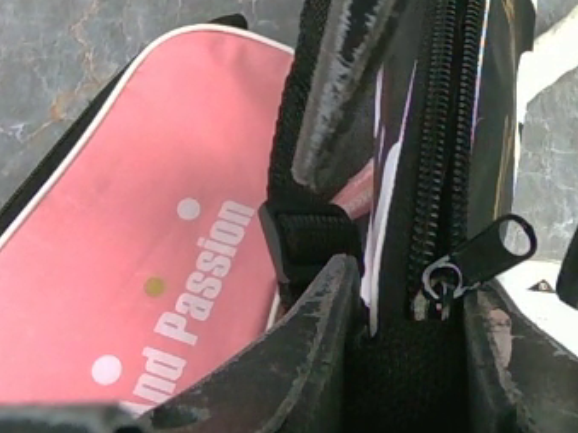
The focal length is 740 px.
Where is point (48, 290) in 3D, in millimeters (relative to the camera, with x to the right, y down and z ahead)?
(-99, 31, 334)

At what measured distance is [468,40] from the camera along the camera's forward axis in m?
0.136

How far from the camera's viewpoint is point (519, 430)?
0.068m

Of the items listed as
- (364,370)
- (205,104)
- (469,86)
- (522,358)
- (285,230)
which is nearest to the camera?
(522,358)

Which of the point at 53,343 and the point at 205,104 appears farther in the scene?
the point at 205,104

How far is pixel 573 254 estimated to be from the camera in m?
0.115

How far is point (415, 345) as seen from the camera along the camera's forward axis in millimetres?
113

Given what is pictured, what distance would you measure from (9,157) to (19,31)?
7.3 cm

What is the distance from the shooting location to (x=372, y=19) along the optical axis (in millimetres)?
87

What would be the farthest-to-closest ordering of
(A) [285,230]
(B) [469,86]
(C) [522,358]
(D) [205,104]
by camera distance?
(D) [205,104]
(A) [285,230]
(B) [469,86]
(C) [522,358]

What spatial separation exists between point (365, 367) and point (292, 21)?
33.7 centimetres

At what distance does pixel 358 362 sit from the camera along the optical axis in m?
0.113

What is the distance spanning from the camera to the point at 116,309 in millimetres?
332

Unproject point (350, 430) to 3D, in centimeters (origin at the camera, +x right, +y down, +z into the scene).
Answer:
(0.9, 3.2, 11.0)

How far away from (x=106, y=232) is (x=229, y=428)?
0.919ft

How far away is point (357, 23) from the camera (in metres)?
0.088

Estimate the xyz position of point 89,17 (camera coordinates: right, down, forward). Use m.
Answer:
(-0.106, -0.109, 0.421)

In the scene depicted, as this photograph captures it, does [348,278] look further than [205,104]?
No

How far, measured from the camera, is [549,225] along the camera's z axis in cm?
38.2

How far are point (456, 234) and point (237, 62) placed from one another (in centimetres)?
26.6

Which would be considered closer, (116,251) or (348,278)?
(348,278)

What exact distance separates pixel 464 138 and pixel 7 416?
104 mm

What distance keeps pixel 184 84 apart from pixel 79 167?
62 millimetres
